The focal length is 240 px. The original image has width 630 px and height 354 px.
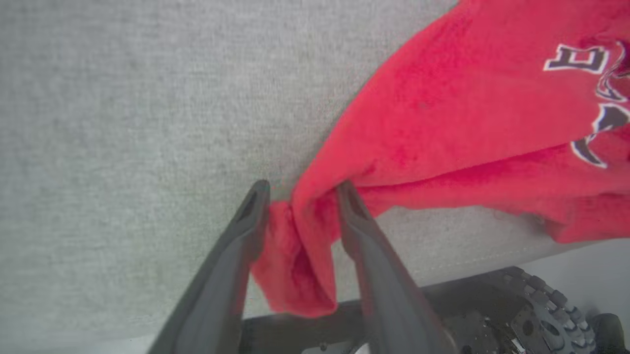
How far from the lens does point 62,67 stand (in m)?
0.099

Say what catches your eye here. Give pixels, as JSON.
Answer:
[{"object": "knobbly black tyre", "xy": [546, 305]}]

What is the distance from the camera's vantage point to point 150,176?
0.108m

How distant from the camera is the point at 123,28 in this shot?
10.3 cm

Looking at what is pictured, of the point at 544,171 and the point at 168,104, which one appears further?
the point at 544,171

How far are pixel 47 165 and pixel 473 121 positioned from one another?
0.206 metres

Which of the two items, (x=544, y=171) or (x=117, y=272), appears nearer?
(x=117, y=272)

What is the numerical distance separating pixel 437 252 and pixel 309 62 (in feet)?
0.478

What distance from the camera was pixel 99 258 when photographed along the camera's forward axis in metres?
0.106

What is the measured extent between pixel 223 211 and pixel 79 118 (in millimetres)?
74

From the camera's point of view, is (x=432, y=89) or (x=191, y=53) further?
(x=432, y=89)

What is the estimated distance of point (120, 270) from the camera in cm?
10.9

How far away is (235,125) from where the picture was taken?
0.372ft

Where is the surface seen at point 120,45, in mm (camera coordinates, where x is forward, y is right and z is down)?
(103, -85, -55)

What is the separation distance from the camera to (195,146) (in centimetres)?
11.1

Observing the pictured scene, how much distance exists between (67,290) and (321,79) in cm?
15.6

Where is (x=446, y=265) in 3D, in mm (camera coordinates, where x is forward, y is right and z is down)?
(166, 93, 68)

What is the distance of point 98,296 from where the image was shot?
4.25 inches
